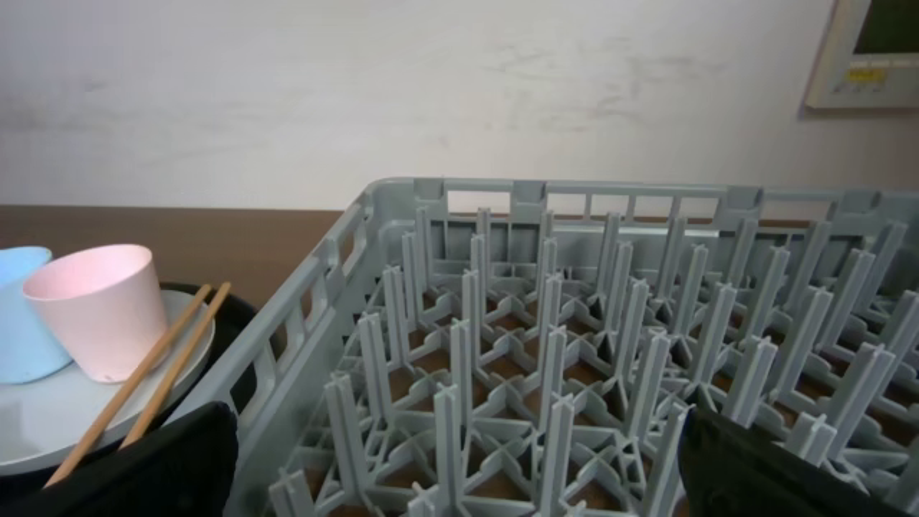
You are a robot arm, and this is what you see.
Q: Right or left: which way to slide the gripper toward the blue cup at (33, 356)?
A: The blue cup at (33, 356)? left.
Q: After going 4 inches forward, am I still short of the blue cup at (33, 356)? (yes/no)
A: Yes
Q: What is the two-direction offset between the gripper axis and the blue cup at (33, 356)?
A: It's 12.3 inches to the left and 5.4 inches down in the gripper's frame.
